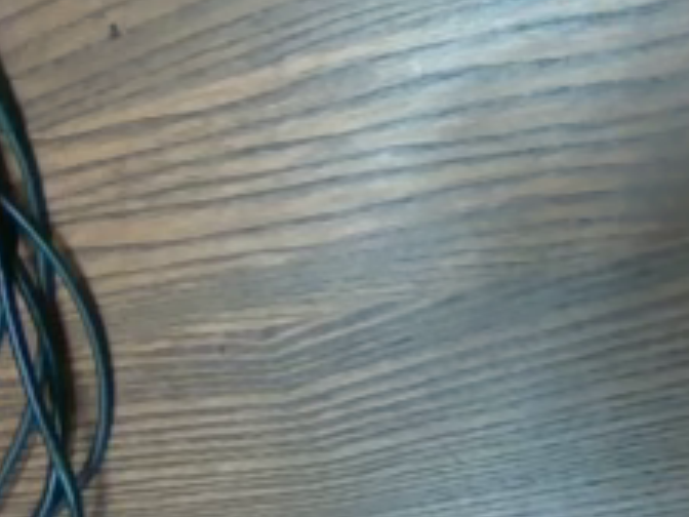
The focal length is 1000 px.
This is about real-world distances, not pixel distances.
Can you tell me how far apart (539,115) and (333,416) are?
0.344 feet

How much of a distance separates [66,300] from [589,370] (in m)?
0.157

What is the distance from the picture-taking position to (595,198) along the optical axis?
262 millimetres

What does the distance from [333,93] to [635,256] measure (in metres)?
0.091

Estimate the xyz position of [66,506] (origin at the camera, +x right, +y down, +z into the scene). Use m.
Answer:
(-0.091, 0.080, 0.327)

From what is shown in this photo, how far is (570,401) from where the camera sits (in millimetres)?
275

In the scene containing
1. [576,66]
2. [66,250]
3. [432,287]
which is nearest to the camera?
[576,66]

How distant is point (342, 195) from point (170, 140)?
0.054m

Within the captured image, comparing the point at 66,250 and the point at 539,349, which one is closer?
the point at 539,349

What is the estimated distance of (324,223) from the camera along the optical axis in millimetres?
283

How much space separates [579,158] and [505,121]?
2.1 centimetres

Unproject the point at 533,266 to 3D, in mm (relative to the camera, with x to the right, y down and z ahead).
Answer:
(50, 2, 270)

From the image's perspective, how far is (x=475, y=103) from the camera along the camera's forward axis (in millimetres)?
265

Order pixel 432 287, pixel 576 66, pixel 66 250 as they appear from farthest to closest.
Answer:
1. pixel 66 250
2. pixel 432 287
3. pixel 576 66

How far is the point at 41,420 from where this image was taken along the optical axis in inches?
12.32

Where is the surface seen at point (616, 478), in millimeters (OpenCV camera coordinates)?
(73, 59, 276)

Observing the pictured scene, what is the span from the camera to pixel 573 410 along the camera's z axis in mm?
276

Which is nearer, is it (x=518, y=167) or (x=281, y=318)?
(x=518, y=167)

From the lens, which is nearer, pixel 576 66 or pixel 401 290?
pixel 576 66

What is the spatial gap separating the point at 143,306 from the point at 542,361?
11.9cm

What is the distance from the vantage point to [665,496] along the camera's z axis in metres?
0.274

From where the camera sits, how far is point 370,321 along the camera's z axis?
28.5 centimetres

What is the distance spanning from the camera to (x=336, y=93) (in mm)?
274
